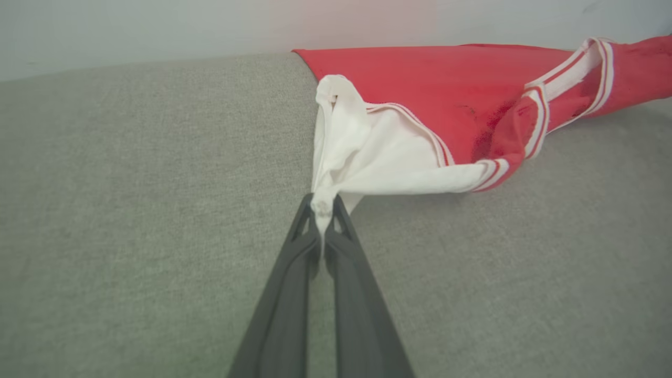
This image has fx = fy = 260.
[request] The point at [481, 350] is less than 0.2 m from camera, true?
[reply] yes
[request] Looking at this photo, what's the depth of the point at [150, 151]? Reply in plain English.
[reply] The point at [150, 151] sits about 0.176 m away.
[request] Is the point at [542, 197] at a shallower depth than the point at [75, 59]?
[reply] yes
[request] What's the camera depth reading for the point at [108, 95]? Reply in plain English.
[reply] Maybe 0.218 m.
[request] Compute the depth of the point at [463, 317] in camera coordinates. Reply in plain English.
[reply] Roughly 0.130 m from the viewpoint.
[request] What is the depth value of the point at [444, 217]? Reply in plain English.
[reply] 0.163 m, roughly.
